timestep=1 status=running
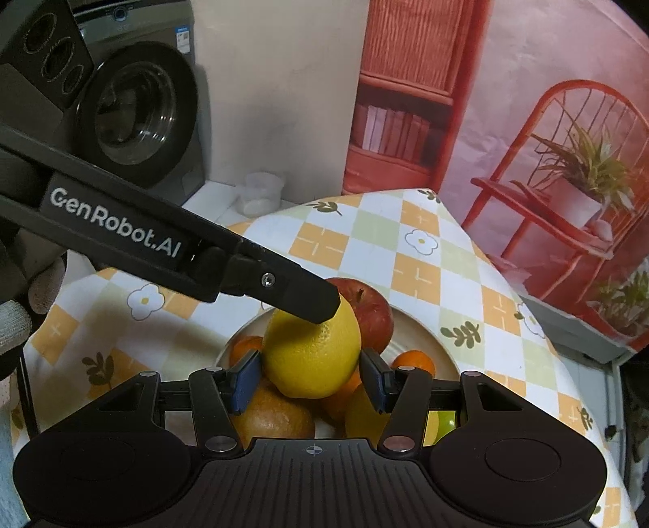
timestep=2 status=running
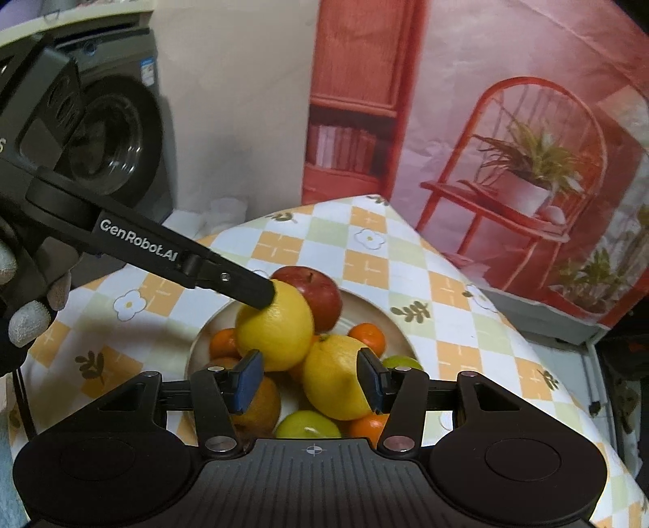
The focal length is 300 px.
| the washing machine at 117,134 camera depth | 819 millimetres |
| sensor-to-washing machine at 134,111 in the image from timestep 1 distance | 806 millimetres |
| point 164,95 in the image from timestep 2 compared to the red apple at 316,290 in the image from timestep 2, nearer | the red apple at 316,290 in the image from timestep 2 |
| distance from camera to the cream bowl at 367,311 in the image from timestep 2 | 286 millimetres |
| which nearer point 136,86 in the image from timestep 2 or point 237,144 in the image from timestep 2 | point 136,86 in the image from timestep 2 |
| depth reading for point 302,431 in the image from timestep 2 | 180 millimetres |
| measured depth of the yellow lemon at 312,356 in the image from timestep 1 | 124 millimetres |
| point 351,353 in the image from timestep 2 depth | 187 millimetres |
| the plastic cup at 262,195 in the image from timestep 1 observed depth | 1044 millimetres |
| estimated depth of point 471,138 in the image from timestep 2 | 525 millimetres |
